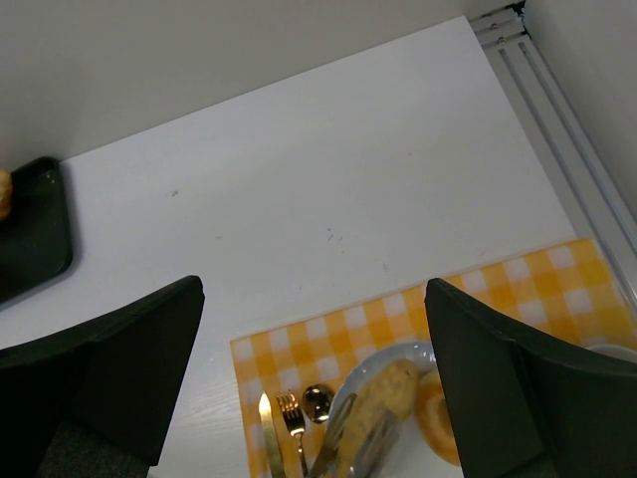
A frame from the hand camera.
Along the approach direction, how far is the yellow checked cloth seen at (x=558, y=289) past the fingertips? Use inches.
6 in

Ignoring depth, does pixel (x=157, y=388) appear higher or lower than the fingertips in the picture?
lower

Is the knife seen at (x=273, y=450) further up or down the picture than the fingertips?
down

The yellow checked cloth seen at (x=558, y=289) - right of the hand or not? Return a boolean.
true

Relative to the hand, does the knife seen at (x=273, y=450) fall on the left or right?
left

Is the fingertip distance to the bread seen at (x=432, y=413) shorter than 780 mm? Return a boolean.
true

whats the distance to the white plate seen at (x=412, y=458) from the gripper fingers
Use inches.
14 in

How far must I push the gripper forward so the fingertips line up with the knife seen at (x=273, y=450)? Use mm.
21 mm

